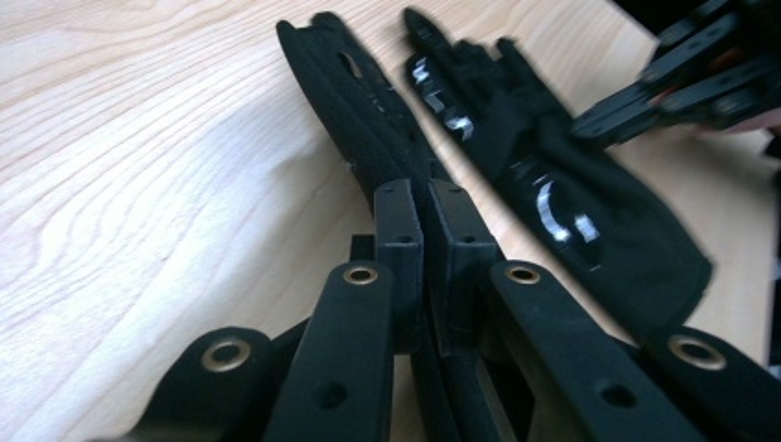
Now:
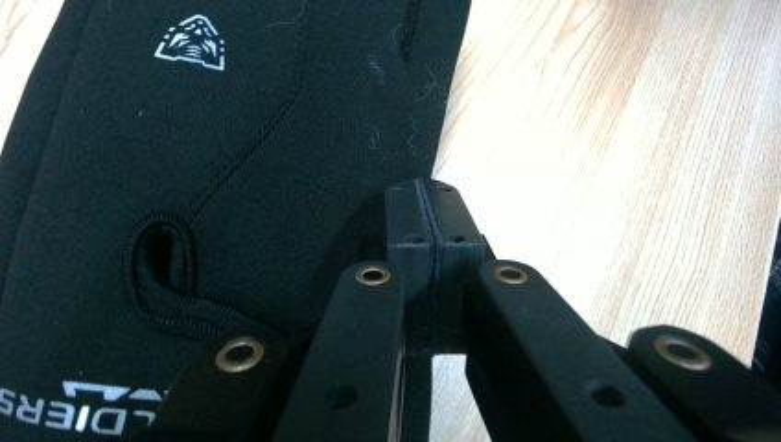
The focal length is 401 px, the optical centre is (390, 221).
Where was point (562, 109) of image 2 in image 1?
hidden
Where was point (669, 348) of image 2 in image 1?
on the gripper
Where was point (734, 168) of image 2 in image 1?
hidden
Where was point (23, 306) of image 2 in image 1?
out of view
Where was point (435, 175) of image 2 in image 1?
hidden
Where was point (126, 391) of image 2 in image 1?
out of view
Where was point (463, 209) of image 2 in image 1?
on the gripper
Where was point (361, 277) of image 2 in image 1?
on the gripper
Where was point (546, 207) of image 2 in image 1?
hidden
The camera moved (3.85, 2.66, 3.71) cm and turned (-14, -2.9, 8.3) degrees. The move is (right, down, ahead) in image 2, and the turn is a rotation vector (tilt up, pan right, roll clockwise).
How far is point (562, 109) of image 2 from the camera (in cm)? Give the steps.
Match in image 1: hidden, so can't triangulate
Estimated depth ≈ 15.3 cm
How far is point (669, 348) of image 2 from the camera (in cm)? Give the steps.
Match in image 1: it moves with the camera, so can't triangulate
Estimated depth ≈ 6.0 cm
